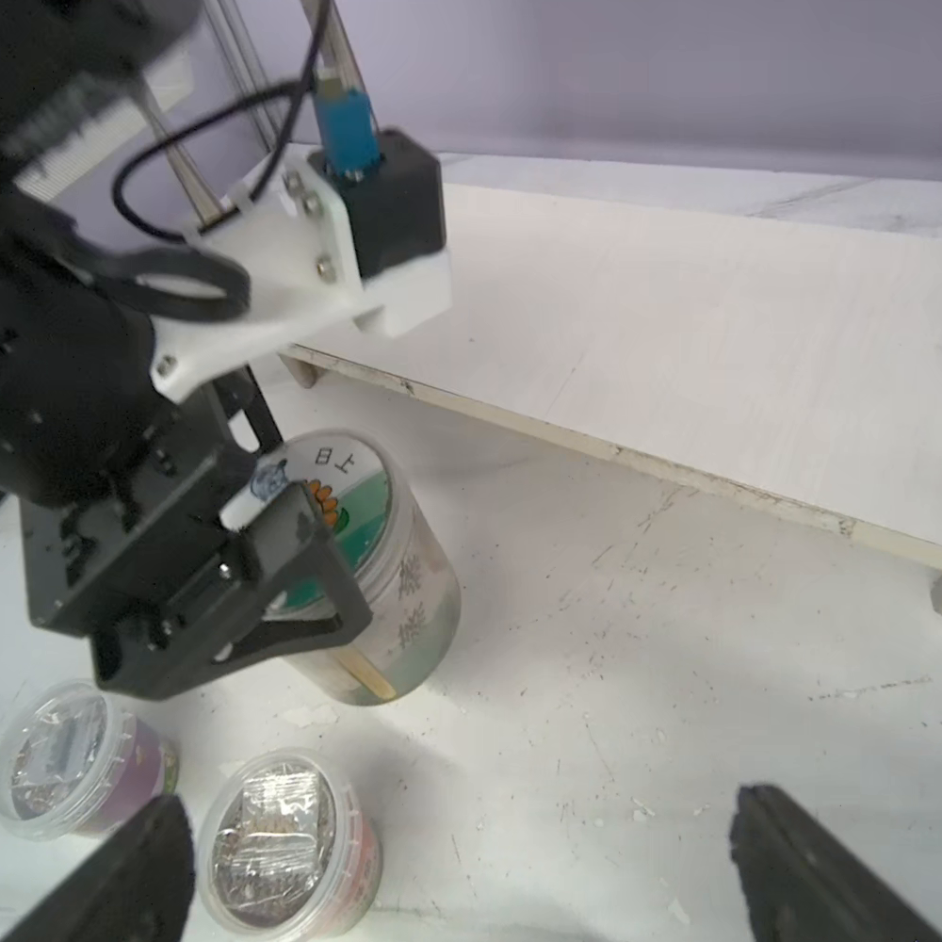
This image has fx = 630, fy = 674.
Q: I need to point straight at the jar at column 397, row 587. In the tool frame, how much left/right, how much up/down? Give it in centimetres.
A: Move the gripper 2.4 cm to the left and 6.0 cm down.
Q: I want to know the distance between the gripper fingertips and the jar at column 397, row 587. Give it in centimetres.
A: Estimated at 15.0 cm.
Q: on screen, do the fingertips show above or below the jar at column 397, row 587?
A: In the image, the fingertips are below the jar at column 397, row 587.
